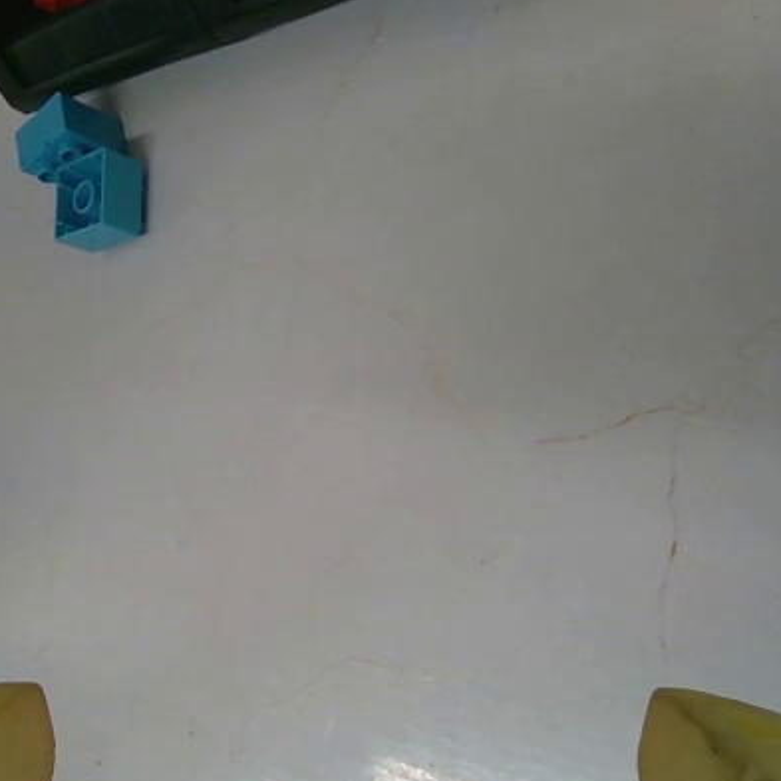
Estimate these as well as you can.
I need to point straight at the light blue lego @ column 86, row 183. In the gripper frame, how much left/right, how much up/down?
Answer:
Left by 10.4 cm, up by 2.6 cm.
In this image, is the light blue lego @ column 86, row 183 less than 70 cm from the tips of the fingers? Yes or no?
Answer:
Yes.
